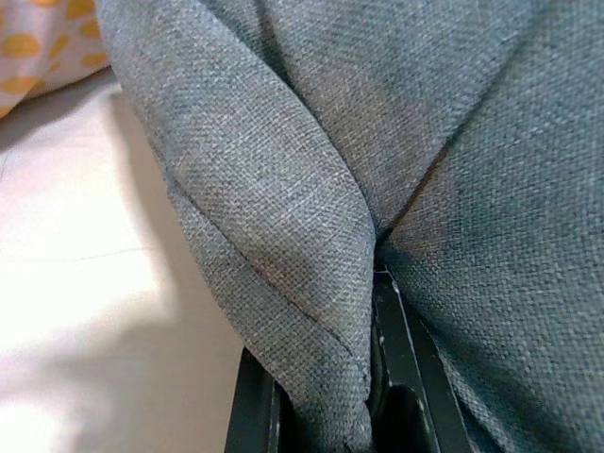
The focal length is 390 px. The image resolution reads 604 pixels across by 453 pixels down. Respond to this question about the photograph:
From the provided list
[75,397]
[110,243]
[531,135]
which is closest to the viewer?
[531,135]

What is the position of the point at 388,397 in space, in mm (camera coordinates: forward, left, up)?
(64, -14, -29)

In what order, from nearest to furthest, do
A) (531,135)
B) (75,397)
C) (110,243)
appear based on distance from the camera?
(531,135) → (75,397) → (110,243)

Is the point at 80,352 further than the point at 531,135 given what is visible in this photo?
Yes

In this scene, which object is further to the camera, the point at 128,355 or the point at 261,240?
the point at 128,355

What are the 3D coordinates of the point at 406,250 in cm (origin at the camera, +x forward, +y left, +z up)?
(7.7, -2.0, -0.5)

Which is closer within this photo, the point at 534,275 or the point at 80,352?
the point at 534,275

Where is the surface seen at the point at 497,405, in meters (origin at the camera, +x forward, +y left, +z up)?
(0.071, -0.036, -0.034)

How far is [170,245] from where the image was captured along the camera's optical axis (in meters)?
0.183

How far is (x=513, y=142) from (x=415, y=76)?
1.8 centimetres

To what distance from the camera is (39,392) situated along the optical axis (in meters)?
0.147

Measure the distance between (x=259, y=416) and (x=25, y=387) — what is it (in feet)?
0.449

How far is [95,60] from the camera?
0.652 feet

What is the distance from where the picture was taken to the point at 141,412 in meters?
0.146

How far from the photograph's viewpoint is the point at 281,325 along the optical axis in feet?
0.210

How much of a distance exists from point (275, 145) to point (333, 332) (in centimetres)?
3.3

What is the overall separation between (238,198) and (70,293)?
14.3 centimetres

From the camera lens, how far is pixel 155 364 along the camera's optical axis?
0.510 feet

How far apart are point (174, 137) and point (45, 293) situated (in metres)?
0.141

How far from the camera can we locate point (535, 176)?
0.058m

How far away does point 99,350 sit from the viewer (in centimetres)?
15.6

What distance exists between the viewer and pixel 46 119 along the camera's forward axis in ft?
0.702

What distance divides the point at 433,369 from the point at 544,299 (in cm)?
2.1
